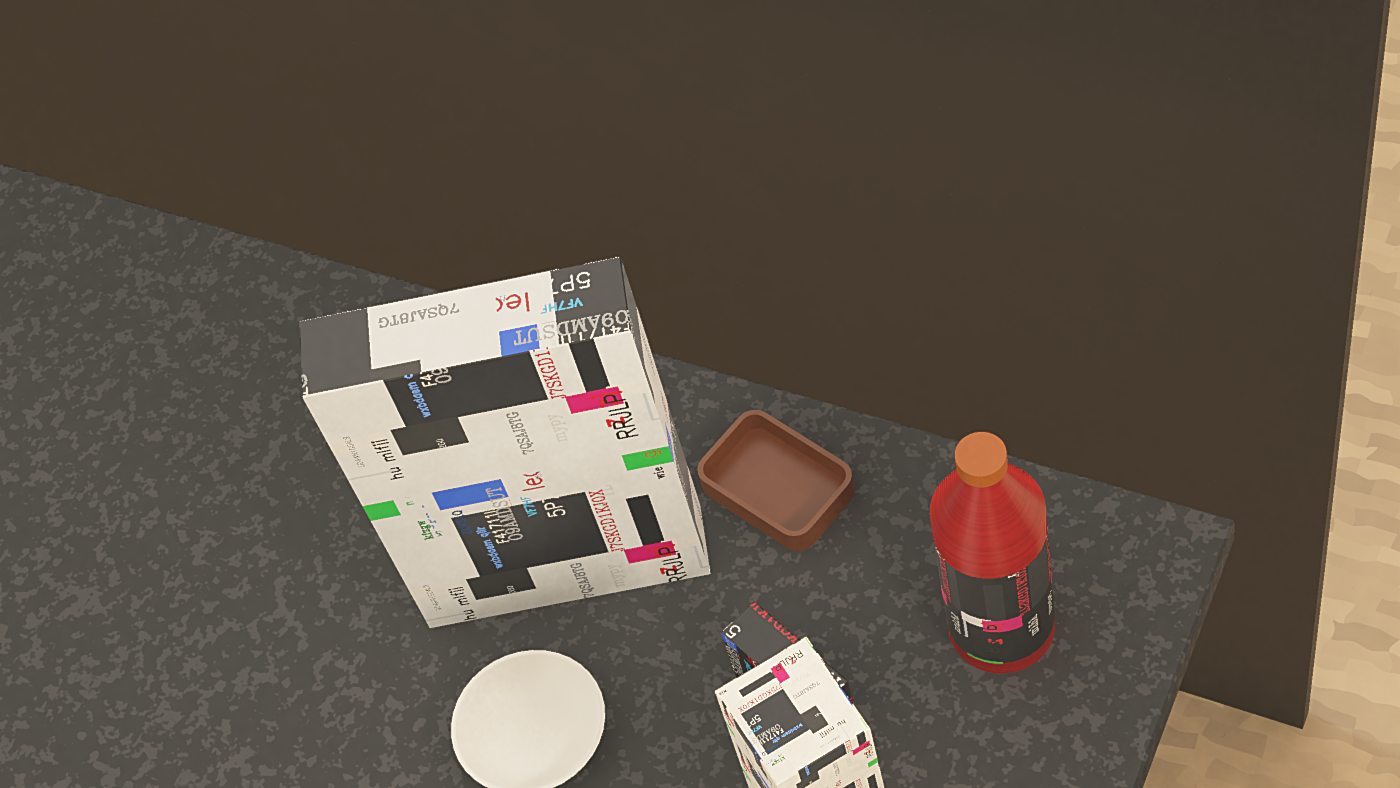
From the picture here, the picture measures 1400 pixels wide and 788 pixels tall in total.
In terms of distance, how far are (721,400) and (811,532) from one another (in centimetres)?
13.7

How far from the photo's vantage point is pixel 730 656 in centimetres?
159.8

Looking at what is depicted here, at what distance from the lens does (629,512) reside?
1.597m

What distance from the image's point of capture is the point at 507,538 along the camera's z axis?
1604 millimetres

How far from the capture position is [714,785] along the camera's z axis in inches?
62.85

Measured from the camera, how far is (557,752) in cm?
162.2

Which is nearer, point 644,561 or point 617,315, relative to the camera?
point 617,315

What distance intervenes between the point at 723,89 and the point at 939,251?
225 millimetres

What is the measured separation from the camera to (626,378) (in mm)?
1468

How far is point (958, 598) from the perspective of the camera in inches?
60.49

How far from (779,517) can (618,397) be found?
24.5cm

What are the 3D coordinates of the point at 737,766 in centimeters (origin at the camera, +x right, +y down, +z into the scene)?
(2.4, 24.1, 160.1)

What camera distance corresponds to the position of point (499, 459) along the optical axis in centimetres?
152.4

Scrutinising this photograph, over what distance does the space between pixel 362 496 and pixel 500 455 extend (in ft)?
0.305

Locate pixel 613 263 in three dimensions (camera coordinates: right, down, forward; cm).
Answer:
(-5.1, -7.7, 145.6)

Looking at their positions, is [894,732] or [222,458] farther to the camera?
[222,458]

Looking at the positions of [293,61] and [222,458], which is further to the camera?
[293,61]
